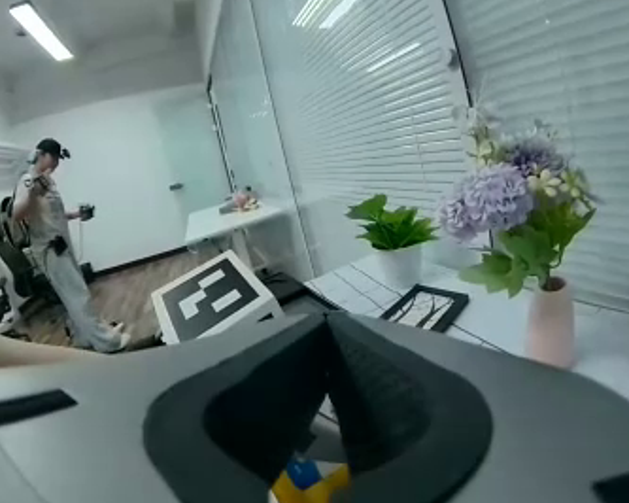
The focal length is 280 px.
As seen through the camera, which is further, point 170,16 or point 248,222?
point 170,16

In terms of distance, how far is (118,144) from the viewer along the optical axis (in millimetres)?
3459

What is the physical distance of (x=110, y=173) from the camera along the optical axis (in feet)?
11.595

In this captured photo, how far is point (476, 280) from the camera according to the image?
10.03 inches

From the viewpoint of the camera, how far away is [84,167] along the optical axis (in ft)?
11.106

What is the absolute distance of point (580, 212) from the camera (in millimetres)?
177

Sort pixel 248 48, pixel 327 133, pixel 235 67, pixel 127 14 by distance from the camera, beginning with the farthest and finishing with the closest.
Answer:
pixel 127 14 > pixel 235 67 > pixel 248 48 > pixel 327 133

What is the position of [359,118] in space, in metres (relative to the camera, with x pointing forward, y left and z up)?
(0.734, -0.128, 0.370)

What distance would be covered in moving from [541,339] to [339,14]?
852 mm

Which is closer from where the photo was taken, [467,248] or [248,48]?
[467,248]

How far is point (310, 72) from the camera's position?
0.876 m

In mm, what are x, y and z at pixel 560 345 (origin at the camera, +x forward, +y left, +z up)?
(269, -271, -123)

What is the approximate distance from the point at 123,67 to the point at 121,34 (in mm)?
482

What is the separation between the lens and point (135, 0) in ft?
7.470

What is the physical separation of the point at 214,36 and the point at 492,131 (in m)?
2.957

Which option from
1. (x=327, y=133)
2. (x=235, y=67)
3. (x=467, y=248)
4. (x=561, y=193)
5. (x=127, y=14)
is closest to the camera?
(x=561, y=193)

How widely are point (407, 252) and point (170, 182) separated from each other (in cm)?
411.0

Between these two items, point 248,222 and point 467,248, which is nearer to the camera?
point 467,248

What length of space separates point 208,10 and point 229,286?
10.080ft

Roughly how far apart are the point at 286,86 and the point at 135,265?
157.01 inches

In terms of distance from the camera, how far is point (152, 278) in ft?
11.570

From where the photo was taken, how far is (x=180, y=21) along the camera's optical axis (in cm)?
301.5

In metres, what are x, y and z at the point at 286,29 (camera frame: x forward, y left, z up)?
(0.915, 0.126, 0.877)
